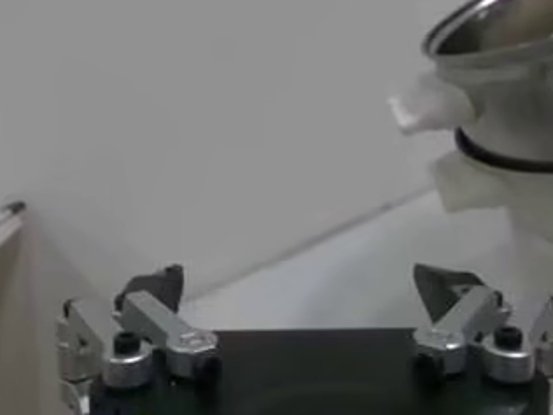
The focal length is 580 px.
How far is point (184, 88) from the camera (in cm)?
70.2
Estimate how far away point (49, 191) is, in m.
0.737
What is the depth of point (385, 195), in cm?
73.1
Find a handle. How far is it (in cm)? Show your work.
Position in the image: (433, 107)
Edges: (396, 119), (462, 91)
Size in the image = sqrt((462 - 396)^2 + (119 - 91)^2) = 72 px
Actual size: about 4.5 cm
Distance = focal length * actual size / size in the image = 580 * 4.5 / 72 = 36.2 cm
